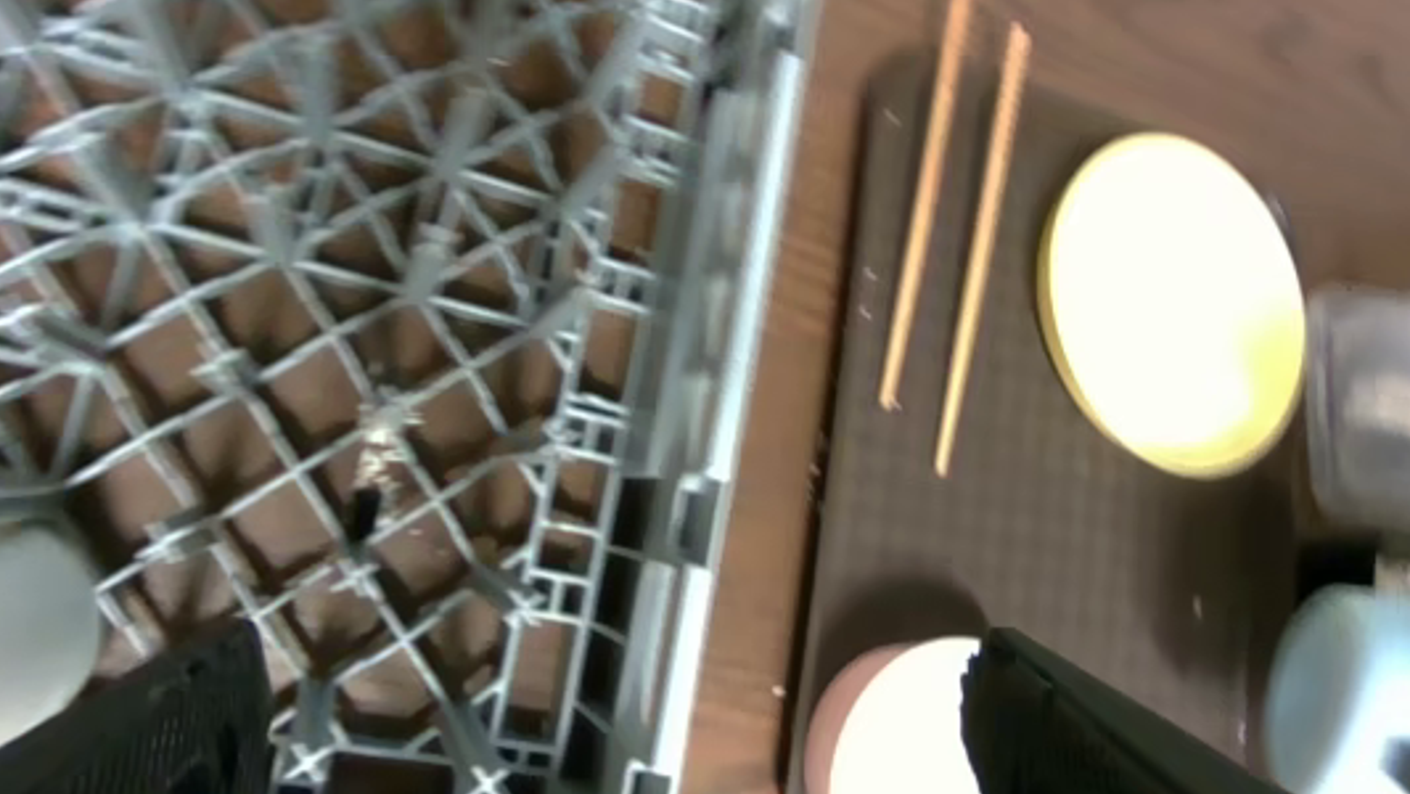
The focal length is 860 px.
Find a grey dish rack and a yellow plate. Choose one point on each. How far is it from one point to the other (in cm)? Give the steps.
Grey dish rack: pixel (276, 173), depth ≈ 33.8 cm
Yellow plate: pixel (1170, 287), depth ≈ 48.4 cm
Difference in the image plane ≈ 44.9 cm
Depth difference = 48.4 − 33.8 = 14.6 cm
Total distance = √(difference in the image plane² + depth difference²) = √(44.9² + 14.6²) = 47.2 cm
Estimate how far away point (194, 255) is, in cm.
32.9
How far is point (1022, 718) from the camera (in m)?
0.083
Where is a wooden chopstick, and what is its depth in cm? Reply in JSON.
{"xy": [1017, 59], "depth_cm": 47.9}
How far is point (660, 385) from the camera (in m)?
0.343
